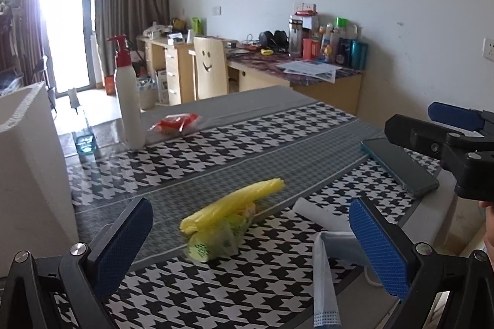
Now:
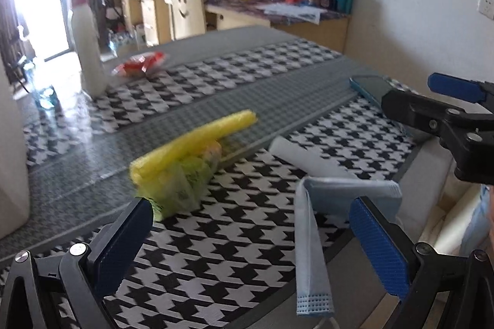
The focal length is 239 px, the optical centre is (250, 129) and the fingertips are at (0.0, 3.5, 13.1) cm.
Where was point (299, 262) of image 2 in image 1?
[316, 291]
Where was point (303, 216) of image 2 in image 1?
[319, 259]
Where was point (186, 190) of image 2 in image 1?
[230, 240]
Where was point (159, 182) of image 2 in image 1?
[210, 233]
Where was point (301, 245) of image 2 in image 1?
[318, 279]
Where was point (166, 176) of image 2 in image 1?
[216, 228]
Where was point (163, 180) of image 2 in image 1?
[213, 232]
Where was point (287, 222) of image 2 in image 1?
[306, 264]
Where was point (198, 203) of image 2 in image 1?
[237, 249]
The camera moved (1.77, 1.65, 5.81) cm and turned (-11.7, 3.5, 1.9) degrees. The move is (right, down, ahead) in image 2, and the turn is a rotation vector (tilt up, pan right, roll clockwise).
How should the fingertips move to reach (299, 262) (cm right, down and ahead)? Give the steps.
Match in image 1: (316, 291)
Lens distortion: too large to triangulate
Depth ≈ 11.6 cm
Right of the camera ≈ 2.7 cm
Down from the camera ≈ 7.4 cm
Offset = (right, down, depth) - fingertips = (2.7, 7.4, 11.6) - (0.0, 3.5, 13.1) = (2.7, 3.9, -1.5) cm
Would the fingertips close on that exact spot? no
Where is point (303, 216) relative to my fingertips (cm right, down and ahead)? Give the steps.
Match in image 1: (319, 259)
Lens distortion: too large to triangulate
Depth ≈ 13.6 cm
Right of the camera ≈ 3.3 cm
Down from the camera ≈ 5.3 cm
Offset = (right, down, depth) - fingertips = (3.3, 5.3, 13.6) - (0.0, 3.5, 13.1) = (3.3, 1.8, 0.5) cm
Would the fingertips close on that exact spot? no
